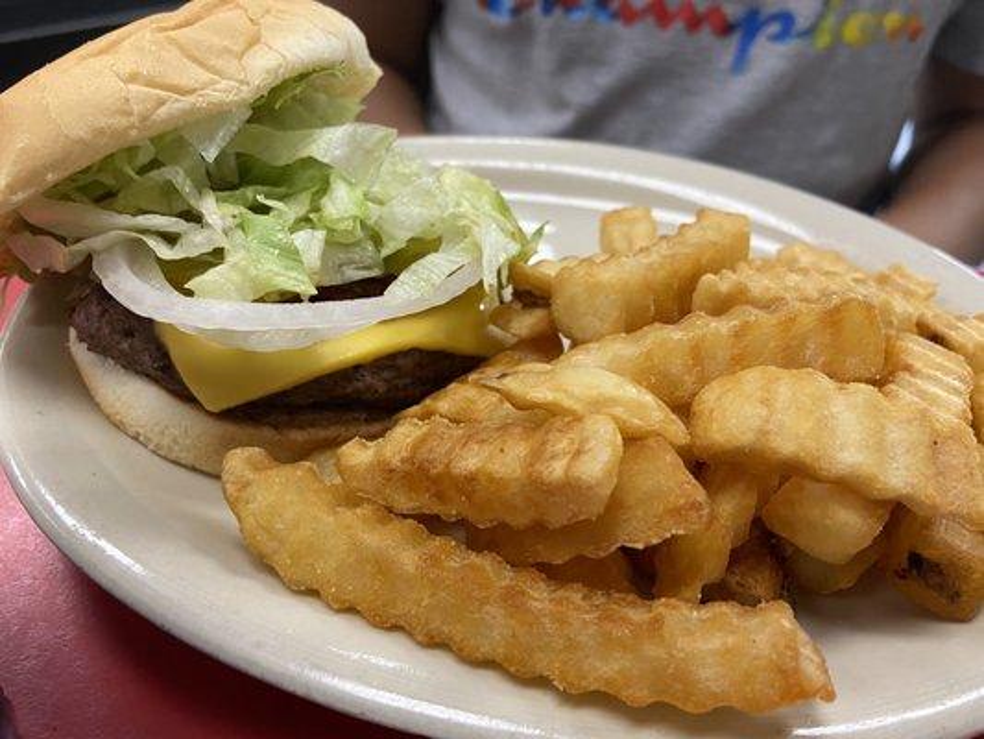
How long is the sliced onion at (255,316) in actual size? Report lengths in centimeters.
=> 8.5cm
need width of the crinkle-cut fry at (530,610)
Report lengths in centimeters.
=> 2.0cm
Quick check: how far is the bottom bun at (194,422) from the yellow cheese at (320,359)? Report lengths in centimeters.
=> 3.6cm
The yellow cheese at (320,359) is how far from the camera? Report lengths in centimeters.
=> 40.3cm
So how long's the beef patty at (288,403)? Report lengths in centimeters.
=> 9.5cm
